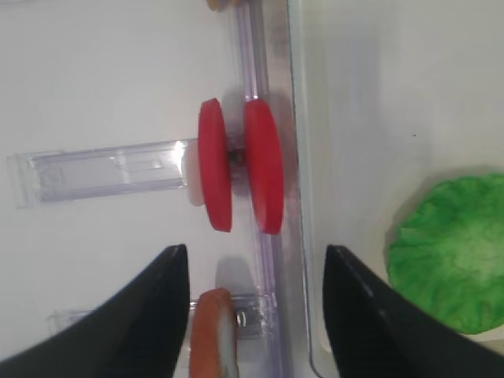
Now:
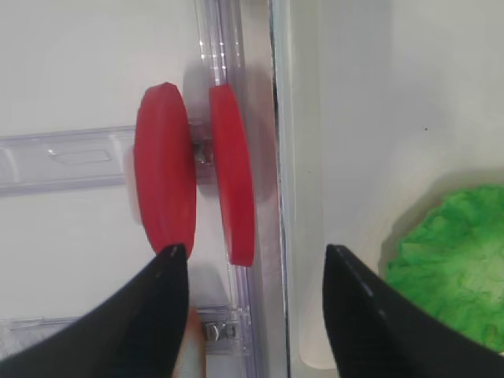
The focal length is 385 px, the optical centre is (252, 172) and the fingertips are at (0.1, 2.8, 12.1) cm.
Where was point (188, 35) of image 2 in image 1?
[226, 70]
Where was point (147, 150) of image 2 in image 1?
[207, 148]
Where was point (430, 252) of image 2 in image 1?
[425, 235]
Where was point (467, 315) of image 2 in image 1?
[462, 293]
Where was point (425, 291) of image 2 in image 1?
[423, 271]
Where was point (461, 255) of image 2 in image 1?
[451, 238]
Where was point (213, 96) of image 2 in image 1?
[249, 107]
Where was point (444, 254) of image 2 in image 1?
[437, 237]
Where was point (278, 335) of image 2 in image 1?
[299, 319]
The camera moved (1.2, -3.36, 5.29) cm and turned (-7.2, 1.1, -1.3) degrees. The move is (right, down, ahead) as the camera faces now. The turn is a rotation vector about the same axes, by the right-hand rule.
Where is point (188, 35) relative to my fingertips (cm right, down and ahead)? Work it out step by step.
In image 1: (226, 70)
Lens distortion: small
Corrected for the turn = (226, 70) rotated by (7.2, -1.1, 1.3) degrees = (220, 15)
Shift in x = 220 − 188 = 32 px
Pixels from centre = 220 − 252 = -32 px
Depth = (focal length × move right − pixels from centre × move ahead) ÷ shift = (385 × 1.2 − (-32) × 5.29) ÷ 32 = (462 − (-169.28)) ÷ 32 = 631.28 ÷ 32 = 19.7 cm
Right of the camera = (x − centre x) × depth ÷ focal length = (188 − 252) × 19.7 ÷ 385 = -3.3 cm
Down from the camera = (y − centre y) × depth ÷ focal length = (35 − 172) × 19.7 ÷ 385 = -7.0 cm
Offset = (right, down, depth) − fingertips = (-3.3, -7.0, 19.7) − (0.1, 2.8, 12.1) = (-3.4, -9.8, 7.6) cm
Is that point where the fingertips would close? no
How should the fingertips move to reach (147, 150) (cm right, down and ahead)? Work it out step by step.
In image 1: (207, 148)
Lens distortion: small
Corrected for the turn = (207, 148) rotated by (7.2, -1.1, 1.3) degrees = (200, 98)
Shift in x = 200 − 147 = 53 px
Pixels from centre = 200 − 252 = -52 px
Depth = (focal length × move right − pixels from centre × move ahead) ÷ shift = (385 × 1.2 − (-52) × 5.29) ÷ 53 = (462 − (-275.08)) ÷ 53 = 737.08 ÷ 53 = 13.9 cm
Right of the camera = (x − centre x) × depth ÷ focal length = (147 − 252) × 13.9 ÷ 385 = -3.8 cm
Down from the camera = (y − centre y) × depth ÷ focal length = (150 − 172) × 13.9 ÷ 385 = -0.8 cm
Offset = (right, down, depth) − fingertips = (-3.8, -0.8, 13.9) − (0.1, 2.8, 12.1) = (-3.9, -3.6, 1.8) cm
Is that point where the fingertips would close? no
